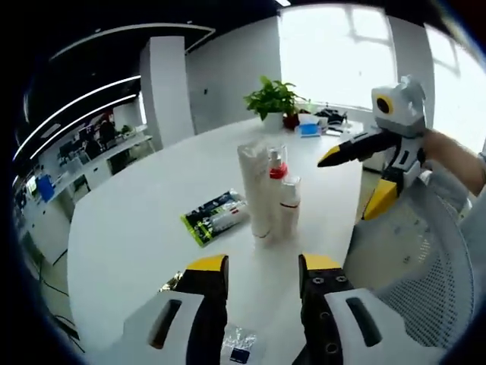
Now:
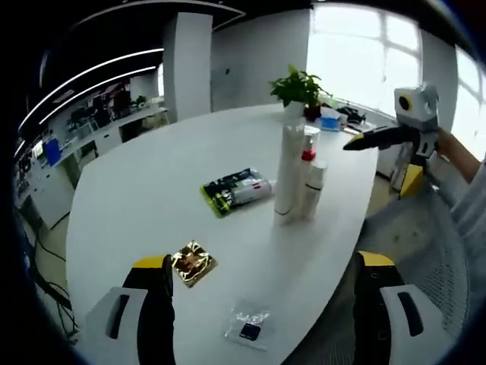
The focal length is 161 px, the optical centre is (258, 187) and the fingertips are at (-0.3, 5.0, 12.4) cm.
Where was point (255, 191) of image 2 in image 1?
[233, 216]
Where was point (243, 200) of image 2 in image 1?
[222, 226]
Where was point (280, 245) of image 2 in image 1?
[263, 268]
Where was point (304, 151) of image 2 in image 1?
[272, 169]
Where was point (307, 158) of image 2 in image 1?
[276, 176]
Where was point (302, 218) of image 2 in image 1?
[284, 238]
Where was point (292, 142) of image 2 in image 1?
[252, 164]
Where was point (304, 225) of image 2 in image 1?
[287, 245]
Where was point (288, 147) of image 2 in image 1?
[249, 172]
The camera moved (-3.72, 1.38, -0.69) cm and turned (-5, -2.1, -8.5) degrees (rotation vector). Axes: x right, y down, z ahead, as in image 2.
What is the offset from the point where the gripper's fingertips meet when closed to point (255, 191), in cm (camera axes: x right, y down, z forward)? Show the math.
In image 1: (233, 216)
Lens distortion: small
Without the rotation = (233, 216) rotated by (5, 2.1, 8.5) degrees = (236, 198)
Disparity in x = 236 - 255 = -19 px
Pixels from centre = 236 - 258 = -22 px
Depth = (focal length * move right - pixels from centre * move ahead) / disparity = (161 * (-3.72) - (-22) * (-0.69)) / (-19) = (-598.92 - 15.18) / (-19) = -614.1 / (-19) = 32.3 cm
Right of the camera = (x - centre x) * depth / focal length = (255 - 258) * 32.3 / 161 = -0.6 cm
Down from the camera = (y - centre y) * depth / focal length = (191 - 187) * 32.3 / 161 = 0.8 cm
From the fingertips = (right, down, depth) - fingertips = (-0.6, 0.8, 32.3) - (-0.3, 5.0, 12.4) = (-0.3, -4.2, 19.9) cm
Between the fingers? no
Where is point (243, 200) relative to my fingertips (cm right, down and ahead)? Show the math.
In image 1: (222, 226)
Lens distortion: small
Without the rotation = (222, 226) rotated by (5, 2.1, 8.5) degrees = (224, 206)
Disparity in x = 224 - 243 = -19 px
Pixels from centre = 224 - 258 = -34 px
Depth = (focal length * move right - pixels from centre * move ahead) / disparity = (161 * (-3.72) - (-34) * (-0.69)) / (-19) = (-598.92 - 23.46) / (-19) = -622.38 / (-19) = 32.8 cm
Right of the camera: about -3.2 cm
Down from the camera: about 2.7 cm
From the fingertips = (right, down, depth) - fingertips = (-3.2, 2.7, 32.8) - (-0.3, 5.0, 12.4) = (-2.9, -2.3, 20.4) cm
Between the fingers? no
